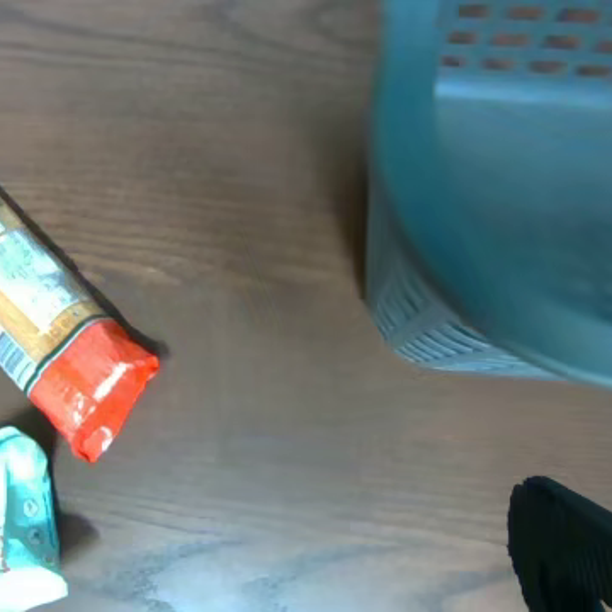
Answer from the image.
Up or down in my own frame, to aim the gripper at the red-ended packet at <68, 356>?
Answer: Down.
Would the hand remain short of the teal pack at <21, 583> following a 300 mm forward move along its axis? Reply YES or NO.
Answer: NO.
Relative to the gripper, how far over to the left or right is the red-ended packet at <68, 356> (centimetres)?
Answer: Left: 11.9 cm.
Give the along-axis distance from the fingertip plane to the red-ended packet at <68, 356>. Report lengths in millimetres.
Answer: About 251 mm.
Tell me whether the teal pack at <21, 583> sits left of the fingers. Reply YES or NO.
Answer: YES.
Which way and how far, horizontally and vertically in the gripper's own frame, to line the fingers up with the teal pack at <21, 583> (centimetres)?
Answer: Left: 13.2 cm, down: 22.0 cm.
